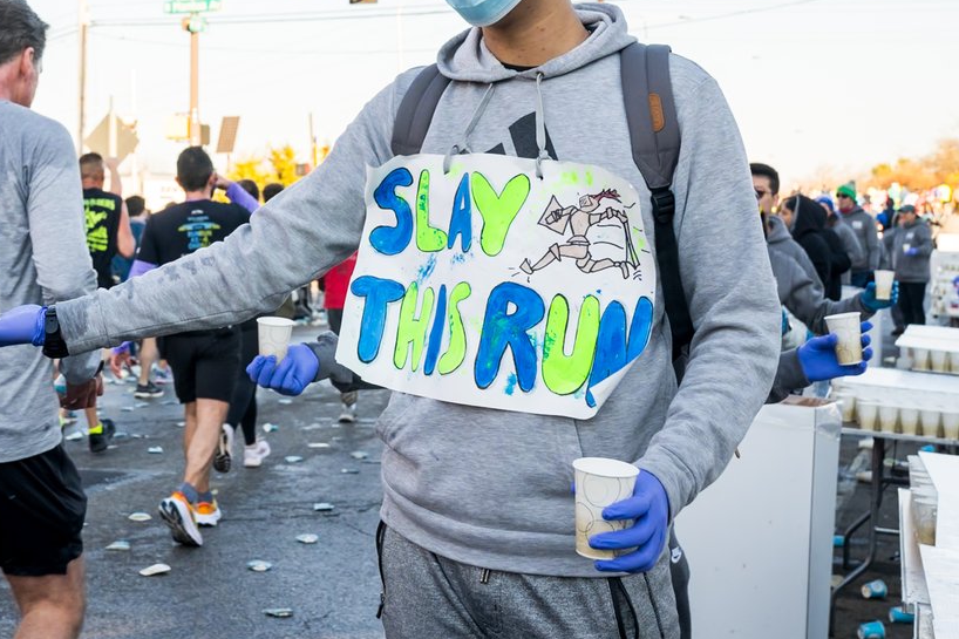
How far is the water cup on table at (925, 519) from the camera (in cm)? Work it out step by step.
Endpoints: (923, 487), (924, 544)
Actual size ≈ 16.8 cm
Size in pixels = sqrt((924 - 923)^2 + (544 - 487)^2) = 57 px
Focal length ≈ 1310 px
Distance from the camera = focal length * actual size / size in pixels = 1310 * 16.8 / 57 = 386.1 cm
